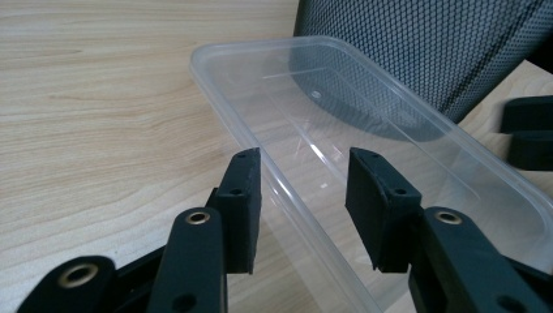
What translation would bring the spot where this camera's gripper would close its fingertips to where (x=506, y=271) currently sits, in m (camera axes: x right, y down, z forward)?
(0.032, 0.019, -0.061)

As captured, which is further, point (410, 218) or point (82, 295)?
point (410, 218)

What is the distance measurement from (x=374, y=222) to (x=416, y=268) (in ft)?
0.053

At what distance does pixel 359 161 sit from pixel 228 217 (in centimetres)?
4.7

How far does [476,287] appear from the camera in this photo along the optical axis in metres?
0.047

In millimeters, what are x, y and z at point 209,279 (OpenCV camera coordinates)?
(-12, 22, 51)

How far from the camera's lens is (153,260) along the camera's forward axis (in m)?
0.066

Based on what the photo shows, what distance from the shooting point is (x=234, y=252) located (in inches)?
3.13

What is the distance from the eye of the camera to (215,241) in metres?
0.061

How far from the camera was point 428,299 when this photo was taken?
6.3 centimetres

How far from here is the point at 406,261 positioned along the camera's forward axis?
0.081m

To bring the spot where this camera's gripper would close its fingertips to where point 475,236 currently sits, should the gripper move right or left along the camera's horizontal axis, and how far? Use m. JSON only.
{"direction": "right", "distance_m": 0.033}

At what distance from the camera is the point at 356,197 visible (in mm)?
99

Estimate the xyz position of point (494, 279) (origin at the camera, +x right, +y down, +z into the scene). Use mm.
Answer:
(38, 21, 49)

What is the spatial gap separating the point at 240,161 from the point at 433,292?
0.218 feet

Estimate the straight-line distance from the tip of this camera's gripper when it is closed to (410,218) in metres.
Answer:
0.046

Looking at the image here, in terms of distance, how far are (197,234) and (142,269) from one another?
0.016 m

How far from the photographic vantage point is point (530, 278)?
0.061 m

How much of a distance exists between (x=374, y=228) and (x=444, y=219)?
0.065 ft

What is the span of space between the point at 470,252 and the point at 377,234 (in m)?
0.028

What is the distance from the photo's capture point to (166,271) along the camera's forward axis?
0.053m

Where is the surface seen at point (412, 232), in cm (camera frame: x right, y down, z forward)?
(3.7, 2.0, 7.6)

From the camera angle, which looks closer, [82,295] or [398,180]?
[82,295]
